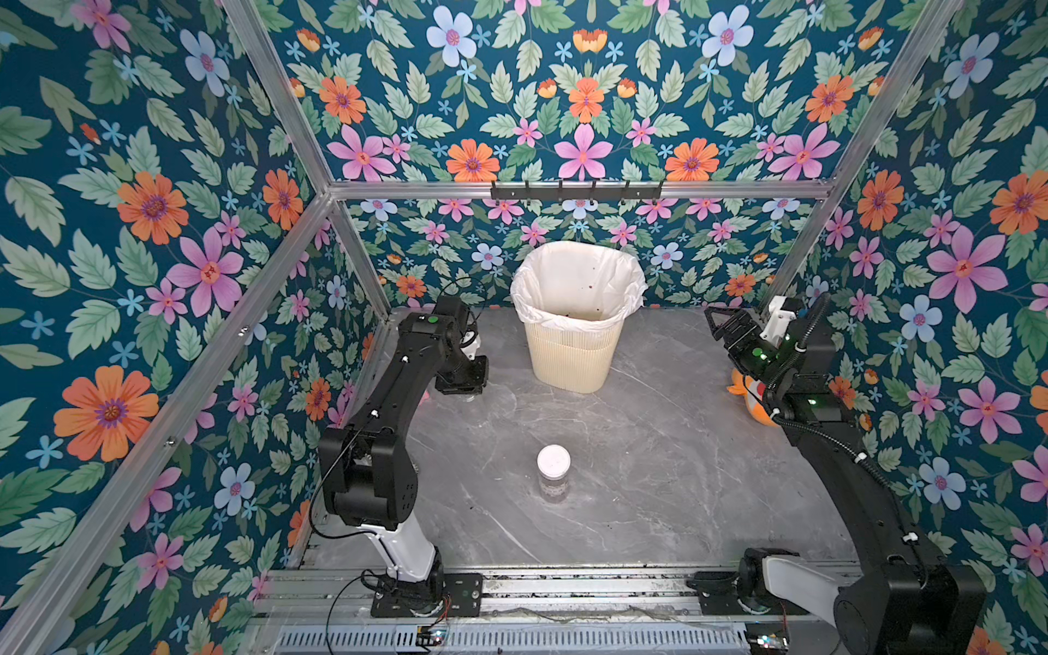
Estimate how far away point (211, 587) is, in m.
0.66
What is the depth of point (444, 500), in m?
0.87
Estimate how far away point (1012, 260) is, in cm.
59.6
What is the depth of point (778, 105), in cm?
82.2
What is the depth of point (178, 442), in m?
0.56
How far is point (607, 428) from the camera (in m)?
0.98
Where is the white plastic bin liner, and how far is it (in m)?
(569, 285), 0.987 m
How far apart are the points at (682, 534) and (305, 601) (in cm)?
73.7
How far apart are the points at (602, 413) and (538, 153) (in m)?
0.63
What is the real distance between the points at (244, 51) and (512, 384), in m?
0.84
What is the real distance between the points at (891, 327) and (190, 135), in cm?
130.3
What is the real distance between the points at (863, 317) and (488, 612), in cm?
99.1
